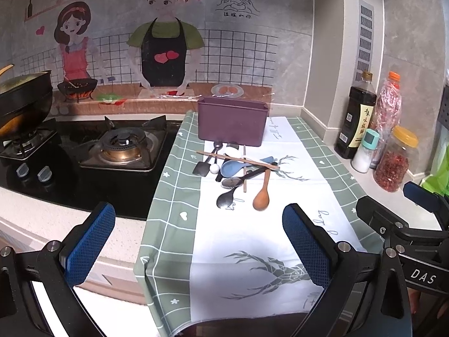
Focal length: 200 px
Prompt: In the photo, does the gas stove at pixel (85, 155) lie right or left of the purple utensil holder at pixel (233, 122)?
A. right B. left
Response: B. left

Prompt: Toward the deer-print cloth at pixel (245, 236) in the image: is the purple utensil holder at pixel (233, 122) moved up or down?
A. down B. up
Response: A. down

Prompt: Quick check: is the purple utensil holder at pixel (233, 122) more than 0.08 metres wide?
A. Yes B. No
Response: A. Yes

Prompt: Choose down or up: on screen, which way is the deer-print cloth at pixel (245, 236) from the gas stove at pixel (85, 155)?
A. down B. up
Response: A. down

Prompt: Toward which side of the frame must the gas stove at pixel (85, 155) be moved to get to the deer-print cloth at pixel (245, 236)? Choose left or right.
A. left B. right
Response: B. right

